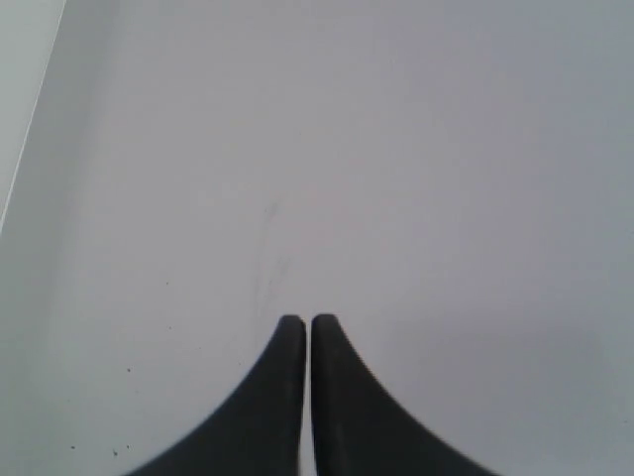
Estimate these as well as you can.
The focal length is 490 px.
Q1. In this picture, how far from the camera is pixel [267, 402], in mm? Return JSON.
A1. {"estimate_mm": 77}

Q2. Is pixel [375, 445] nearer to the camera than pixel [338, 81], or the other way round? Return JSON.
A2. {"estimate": "pixel [375, 445]"}

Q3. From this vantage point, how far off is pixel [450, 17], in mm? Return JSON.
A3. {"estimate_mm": 362}

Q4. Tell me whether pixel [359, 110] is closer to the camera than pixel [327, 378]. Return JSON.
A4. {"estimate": false}

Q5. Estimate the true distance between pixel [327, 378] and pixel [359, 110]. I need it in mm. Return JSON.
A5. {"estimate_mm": 287}

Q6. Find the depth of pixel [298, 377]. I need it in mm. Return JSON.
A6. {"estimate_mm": 87}

